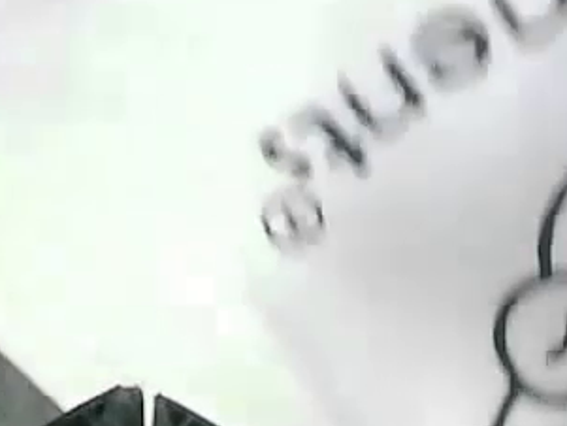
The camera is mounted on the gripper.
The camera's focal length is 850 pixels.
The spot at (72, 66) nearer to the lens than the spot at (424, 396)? Yes.
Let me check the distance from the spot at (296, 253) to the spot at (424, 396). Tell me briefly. That's roughly 49 mm.
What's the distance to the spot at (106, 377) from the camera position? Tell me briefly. The camera is 195 mm from the spot at (106, 377).
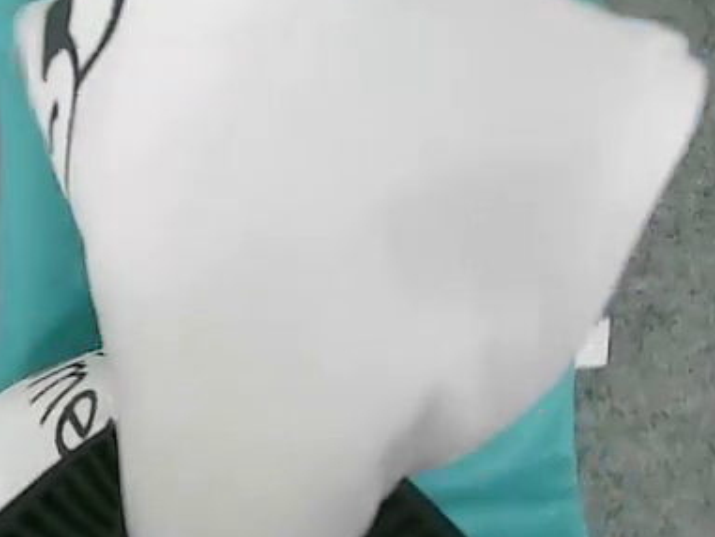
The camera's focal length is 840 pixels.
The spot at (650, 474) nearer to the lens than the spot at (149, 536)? No.
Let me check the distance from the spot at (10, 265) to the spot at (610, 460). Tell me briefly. That's roughly 192 mm.
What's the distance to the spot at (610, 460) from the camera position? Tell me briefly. The camera is 276 mm from the spot at (610, 460).
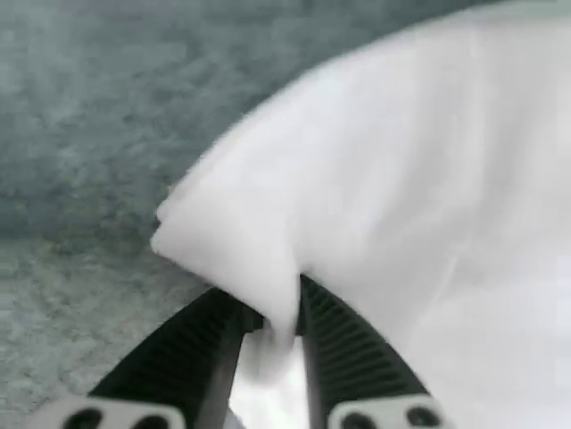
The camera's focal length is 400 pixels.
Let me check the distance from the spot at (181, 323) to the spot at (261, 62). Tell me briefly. That's roughly 65 mm.
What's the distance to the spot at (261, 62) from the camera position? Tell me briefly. The camera is 82 mm from the spot at (261, 62).
